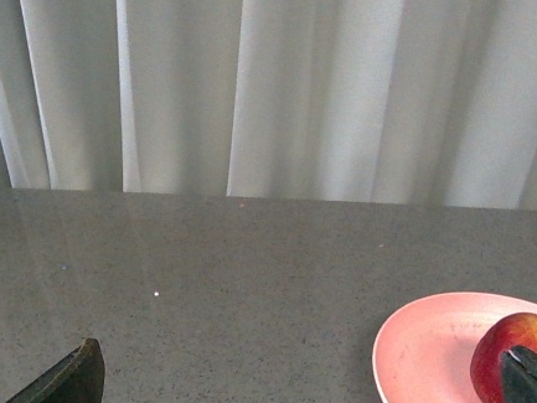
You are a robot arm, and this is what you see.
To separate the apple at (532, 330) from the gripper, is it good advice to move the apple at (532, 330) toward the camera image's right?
Yes.
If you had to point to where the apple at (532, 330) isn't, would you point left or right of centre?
Left.
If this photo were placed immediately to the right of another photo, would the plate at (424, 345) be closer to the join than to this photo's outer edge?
No.
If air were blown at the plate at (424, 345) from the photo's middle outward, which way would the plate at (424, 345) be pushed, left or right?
Right.
